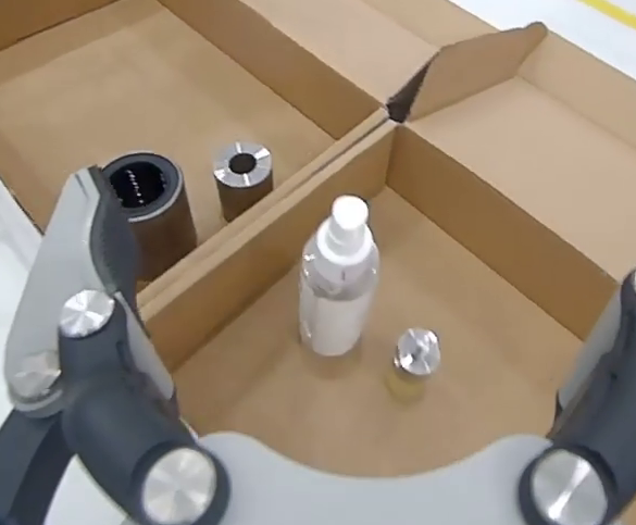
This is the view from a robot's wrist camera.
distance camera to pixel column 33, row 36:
47.0 centimetres
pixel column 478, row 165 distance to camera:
33.6 centimetres
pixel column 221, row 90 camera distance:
44.3 centimetres
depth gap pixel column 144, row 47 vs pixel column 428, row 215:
7.7 centimetres
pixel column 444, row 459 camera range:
31.8 centimetres
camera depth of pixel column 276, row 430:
32.7 centimetres
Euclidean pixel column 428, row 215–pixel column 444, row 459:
16.0 centimetres
